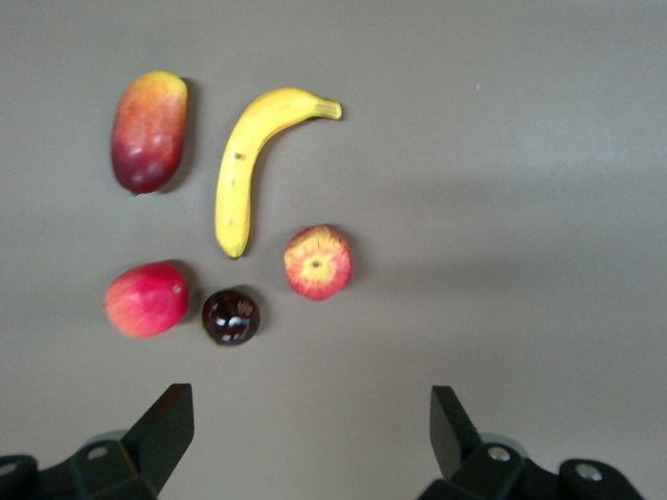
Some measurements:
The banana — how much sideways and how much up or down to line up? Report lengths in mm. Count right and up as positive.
(-43, +183)
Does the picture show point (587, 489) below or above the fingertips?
below
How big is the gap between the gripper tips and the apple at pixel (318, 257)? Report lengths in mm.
226
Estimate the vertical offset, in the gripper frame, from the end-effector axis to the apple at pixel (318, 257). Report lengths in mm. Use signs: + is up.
+40
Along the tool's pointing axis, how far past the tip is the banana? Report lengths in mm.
243
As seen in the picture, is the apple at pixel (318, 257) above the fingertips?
yes
